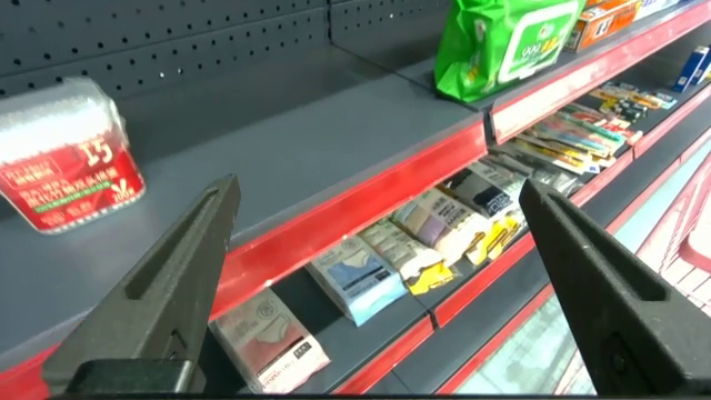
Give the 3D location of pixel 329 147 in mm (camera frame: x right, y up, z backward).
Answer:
(-25, 60, -353)

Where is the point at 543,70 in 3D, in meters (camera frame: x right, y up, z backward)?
(0.237, 0.176, -0.457)

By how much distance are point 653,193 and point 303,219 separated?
1782 millimetres

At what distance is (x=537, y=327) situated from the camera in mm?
1207

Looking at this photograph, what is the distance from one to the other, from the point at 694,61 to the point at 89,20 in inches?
68.44

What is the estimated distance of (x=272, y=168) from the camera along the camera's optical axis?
1.081 feet

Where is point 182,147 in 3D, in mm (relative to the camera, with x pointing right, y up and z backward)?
(-173, 63, -365)

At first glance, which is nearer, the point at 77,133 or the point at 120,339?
the point at 120,339

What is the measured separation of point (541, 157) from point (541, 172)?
0.430 ft

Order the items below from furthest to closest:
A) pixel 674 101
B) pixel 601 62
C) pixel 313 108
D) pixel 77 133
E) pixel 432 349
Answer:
pixel 674 101
pixel 432 349
pixel 601 62
pixel 313 108
pixel 77 133

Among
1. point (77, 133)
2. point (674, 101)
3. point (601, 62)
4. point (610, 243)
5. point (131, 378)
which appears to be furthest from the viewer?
point (674, 101)

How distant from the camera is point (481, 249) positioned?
75.5 centimetres

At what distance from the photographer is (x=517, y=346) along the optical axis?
3.814 feet

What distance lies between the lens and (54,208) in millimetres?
268

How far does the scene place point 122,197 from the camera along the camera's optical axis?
0.295 meters

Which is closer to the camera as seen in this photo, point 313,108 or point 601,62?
point 313,108

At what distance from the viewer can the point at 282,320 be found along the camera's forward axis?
0.633 metres

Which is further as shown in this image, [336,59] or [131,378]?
[336,59]

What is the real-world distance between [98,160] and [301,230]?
0.520 feet

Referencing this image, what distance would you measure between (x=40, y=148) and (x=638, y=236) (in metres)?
1.863

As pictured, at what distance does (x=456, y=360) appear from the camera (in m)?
1.010

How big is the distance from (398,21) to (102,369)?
0.706 m

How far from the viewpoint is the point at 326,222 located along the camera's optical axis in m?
0.311
